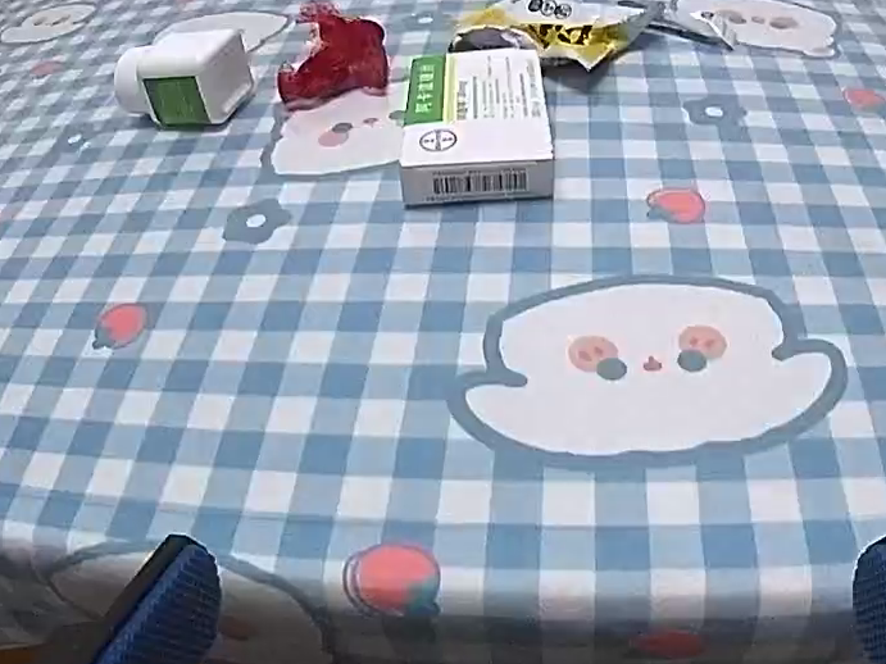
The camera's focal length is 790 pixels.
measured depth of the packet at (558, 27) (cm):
38.0
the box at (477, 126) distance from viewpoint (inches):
12.4
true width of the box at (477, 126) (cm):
6.0
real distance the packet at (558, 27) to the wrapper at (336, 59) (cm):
11.3
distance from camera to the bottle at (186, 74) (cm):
34.2
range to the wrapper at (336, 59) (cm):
37.3
